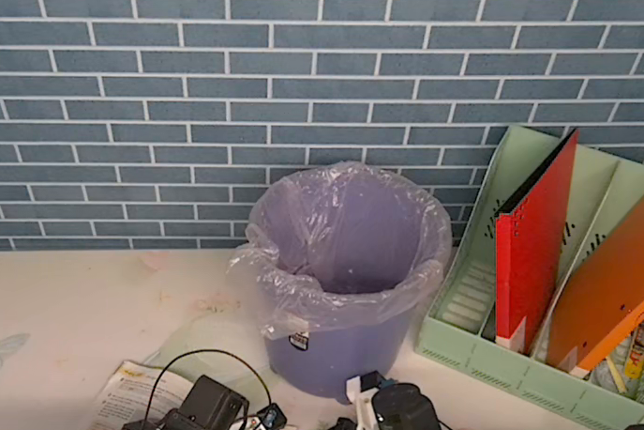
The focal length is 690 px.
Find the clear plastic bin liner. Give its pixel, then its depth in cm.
(330, 242), 102.3 cm
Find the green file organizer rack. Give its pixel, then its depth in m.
(568, 277), 1.149 m
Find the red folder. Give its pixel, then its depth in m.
(532, 229), 0.904 m
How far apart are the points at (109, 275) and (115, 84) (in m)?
0.333
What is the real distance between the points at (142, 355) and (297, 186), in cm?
37.8
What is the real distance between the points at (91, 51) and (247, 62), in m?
0.220
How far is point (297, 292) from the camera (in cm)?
81.3
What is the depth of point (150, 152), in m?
1.110
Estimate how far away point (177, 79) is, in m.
1.007
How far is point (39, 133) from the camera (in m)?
1.082
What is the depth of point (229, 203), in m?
1.185
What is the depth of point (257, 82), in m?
1.007
